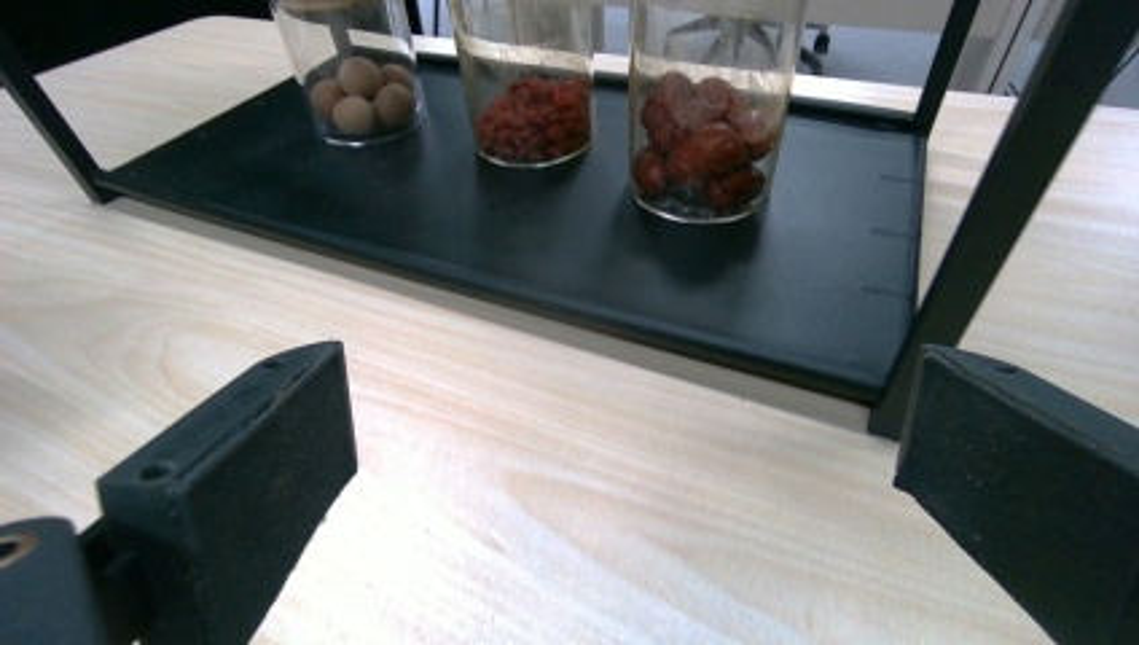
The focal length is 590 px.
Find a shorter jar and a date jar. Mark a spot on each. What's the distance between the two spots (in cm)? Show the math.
Shorter jar: at (345, 36), depth ≈ 28.3 cm
Date jar: at (713, 55), depth ≈ 20.6 cm
Gap in the image plane ≈ 16.6 cm
Depth gap = 28.3 - 20.6 = 7.7 cm
Straight-line distance = √(gap in the image plane² + depth gap²) = √(16.6² + 7.7²) = 18.3 cm
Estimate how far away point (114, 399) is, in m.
0.209
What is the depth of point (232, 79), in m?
0.437
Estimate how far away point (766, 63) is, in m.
0.209
